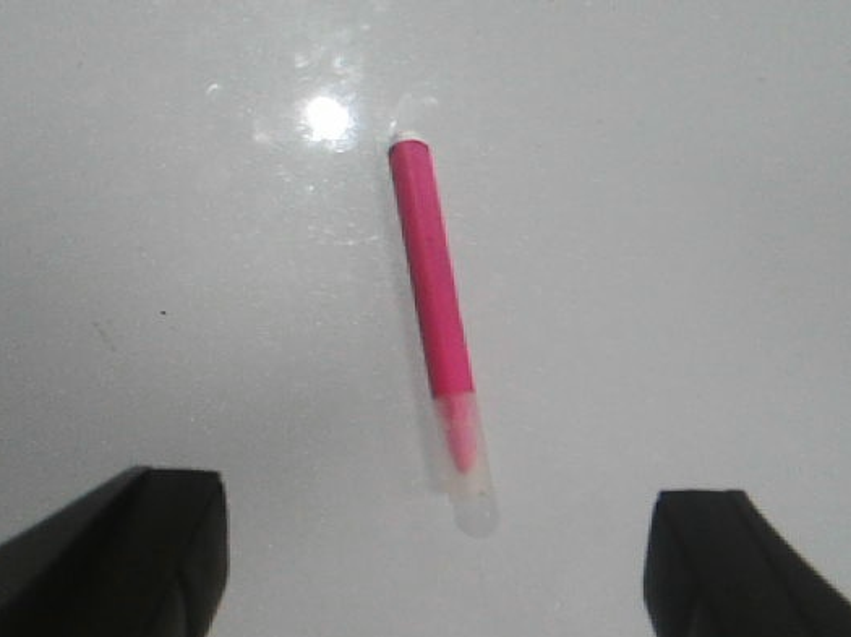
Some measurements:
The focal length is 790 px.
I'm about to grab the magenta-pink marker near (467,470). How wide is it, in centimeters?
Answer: 1.5 cm
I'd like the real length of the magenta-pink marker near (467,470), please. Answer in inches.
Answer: 5.3 in
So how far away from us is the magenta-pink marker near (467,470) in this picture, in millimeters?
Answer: 280 mm
